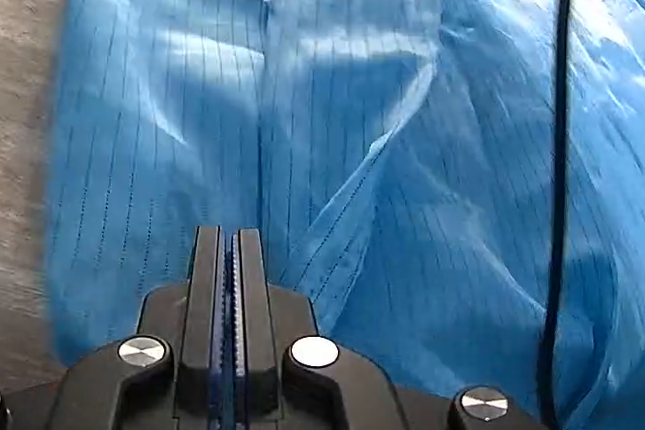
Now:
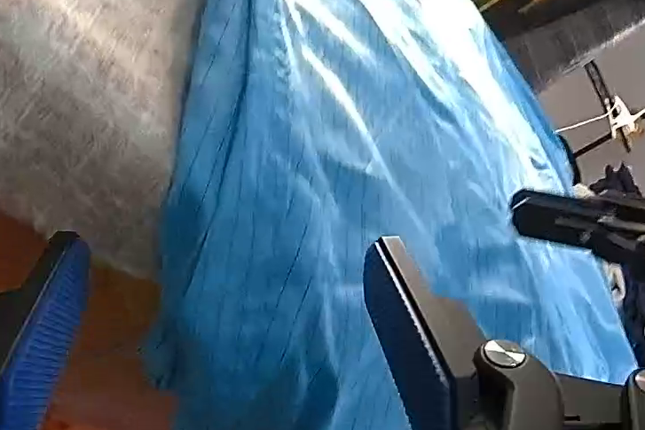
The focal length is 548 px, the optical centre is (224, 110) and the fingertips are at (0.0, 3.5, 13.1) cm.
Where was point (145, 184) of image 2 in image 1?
[29, 335]
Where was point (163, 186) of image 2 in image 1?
[48, 330]
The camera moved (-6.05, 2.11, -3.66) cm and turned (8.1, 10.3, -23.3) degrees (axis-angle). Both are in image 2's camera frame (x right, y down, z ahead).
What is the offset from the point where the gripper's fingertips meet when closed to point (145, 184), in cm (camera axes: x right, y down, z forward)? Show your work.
Match in image 1: (29, 335)
Lens distortion: too large to triangulate
Depth ≈ 12.7 cm
Right of the camera = (x - centre x) × depth / focal length = (145 - 224) × 12.7 / 548 = -1.8 cm
Down from the camera = (y - centre y) × depth / focal length = (184 - 110) × 12.7 / 548 = 1.7 cm
Offset = (right, down, depth) - fingertips = (-1.8, 1.7, 12.7) - (0.0, 3.5, 13.1) = (-1.8, -1.8, -0.4) cm
Is that point where the fingertips would close? maybe
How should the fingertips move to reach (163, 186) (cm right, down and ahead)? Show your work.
Match in image 1: (48, 330)
Lens distortion: large, but it has little effect on this depth
Corrected for the turn = (48, 330) rotated by (-8.1, -10.3, 23.3) degrees = (-187, 324)
Disparity in x = -187 - 163 = -350 px
Pixels from centre = -187 - 224 = -411 px
Depth = (focal length × move right - pixels from centre × move ahead) / disparity = (548 × (-6.05) - (-411) × (-3.66)) / (-350) = (-3315.4 - 1504.26) / (-350) = -4819.66 / (-350) = 13.8 cm
Right of the camera = (x - centre x) × depth / focal length = (163 - 224) × 13.8 / 548 = -1.5 cm
Down from the camera = (y - centre y) × depth / focal length = (186 - 110) × 13.8 / 548 = 1.9 cm
Offset = (right, down, depth) - fingertips = (-1.5, 1.9, 13.8) - (0.0, 3.5, 13.1) = (-1.5, -1.6, 0.7) cm
Is that point where the fingertips would close? maybe
